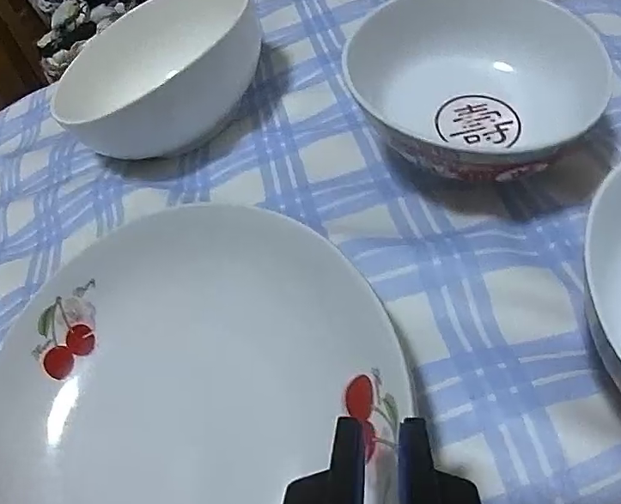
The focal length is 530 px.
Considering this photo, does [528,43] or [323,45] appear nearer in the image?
[528,43]

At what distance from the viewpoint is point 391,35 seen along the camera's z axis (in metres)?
0.24

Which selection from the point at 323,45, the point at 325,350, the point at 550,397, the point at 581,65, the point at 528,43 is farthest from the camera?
the point at 323,45

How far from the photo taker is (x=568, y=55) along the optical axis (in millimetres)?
212

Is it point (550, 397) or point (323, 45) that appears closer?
point (550, 397)

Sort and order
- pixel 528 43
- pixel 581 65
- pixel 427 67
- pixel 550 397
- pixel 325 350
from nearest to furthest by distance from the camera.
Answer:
pixel 550 397
pixel 325 350
pixel 581 65
pixel 528 43
pixel 427 67

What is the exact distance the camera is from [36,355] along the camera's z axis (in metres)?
0.21

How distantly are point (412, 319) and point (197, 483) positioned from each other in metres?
0.10

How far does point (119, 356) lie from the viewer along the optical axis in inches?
8.49

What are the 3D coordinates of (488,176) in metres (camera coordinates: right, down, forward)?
(0.068, -0.030, 0.197)

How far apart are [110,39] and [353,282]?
27.3 cm

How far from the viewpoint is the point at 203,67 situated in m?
0.25

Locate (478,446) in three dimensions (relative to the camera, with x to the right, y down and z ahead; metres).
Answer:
(0.052, 0.061, 0.152)

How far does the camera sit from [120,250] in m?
0.22

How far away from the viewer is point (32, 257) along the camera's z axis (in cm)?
28.2

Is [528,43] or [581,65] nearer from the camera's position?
[581,65]

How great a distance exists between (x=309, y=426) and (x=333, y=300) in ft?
0.14

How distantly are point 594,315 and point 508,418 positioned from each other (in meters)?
0.05

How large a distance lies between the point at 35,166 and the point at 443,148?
296mm

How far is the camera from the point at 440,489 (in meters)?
0.09

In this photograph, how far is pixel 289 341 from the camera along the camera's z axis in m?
0.19

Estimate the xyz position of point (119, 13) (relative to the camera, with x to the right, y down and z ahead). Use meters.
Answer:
(-0.500, -0.612, 1.201)

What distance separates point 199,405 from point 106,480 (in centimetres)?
5.1
